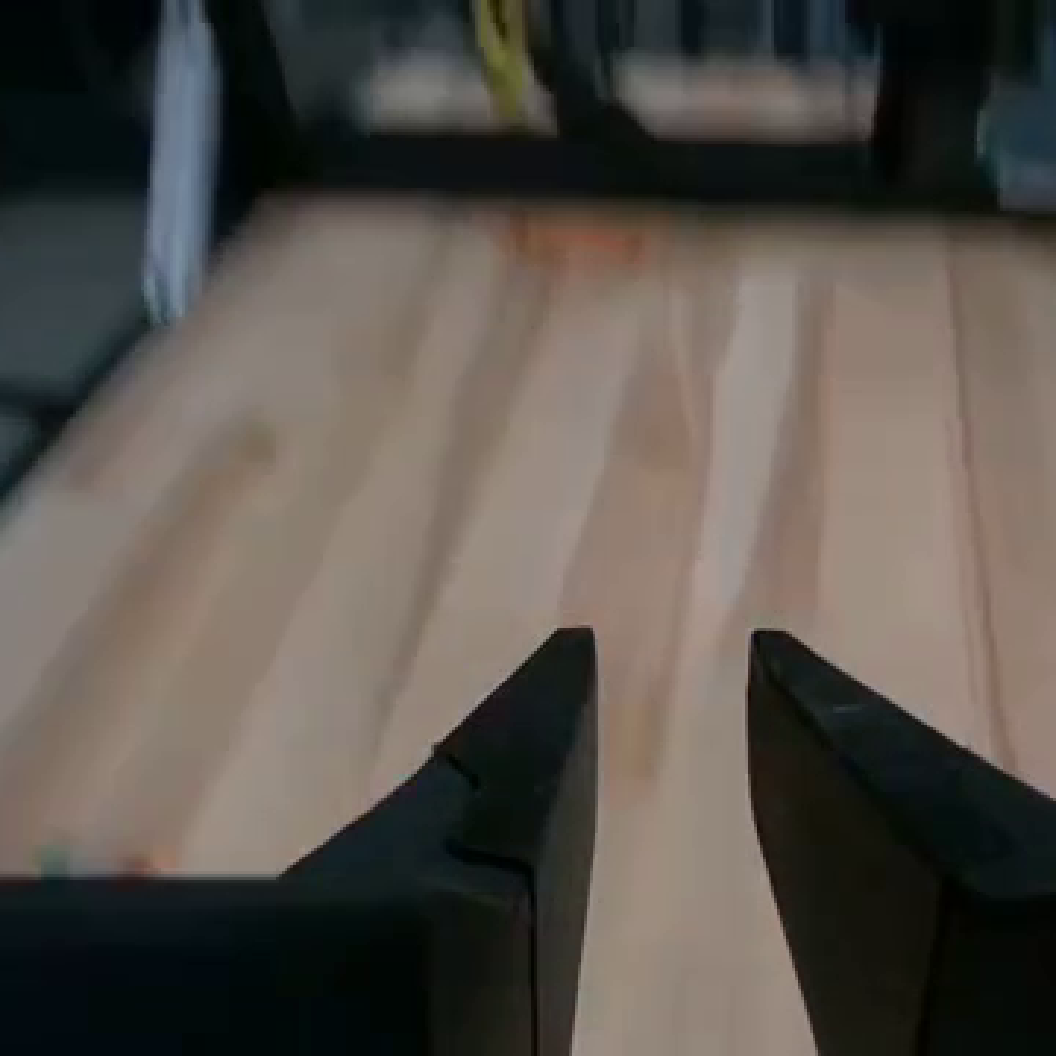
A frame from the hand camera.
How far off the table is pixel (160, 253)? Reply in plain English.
Its height is 0.022 m.
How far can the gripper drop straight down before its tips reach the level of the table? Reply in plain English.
The tips are 0.166 m up.
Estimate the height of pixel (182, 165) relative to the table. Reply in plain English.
It's 0.052 m up.
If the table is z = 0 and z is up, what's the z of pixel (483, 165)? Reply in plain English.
It's 0.016 m up.
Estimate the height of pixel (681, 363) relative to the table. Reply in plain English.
It's 0.000 m up.
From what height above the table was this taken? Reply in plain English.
The camera is at 0.258 m.
